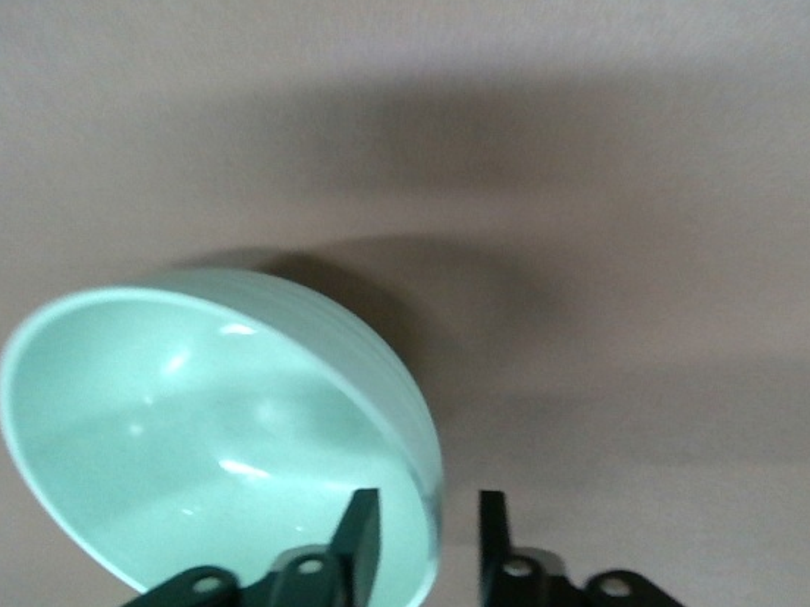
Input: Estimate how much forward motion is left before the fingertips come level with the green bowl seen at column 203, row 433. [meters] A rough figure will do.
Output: ~0.04 m
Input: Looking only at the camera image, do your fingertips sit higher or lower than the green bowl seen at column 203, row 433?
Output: lower
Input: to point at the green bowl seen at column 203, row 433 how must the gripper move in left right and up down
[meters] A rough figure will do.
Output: left: 0.09 m, up: 0.01 m
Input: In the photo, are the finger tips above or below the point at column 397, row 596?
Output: above
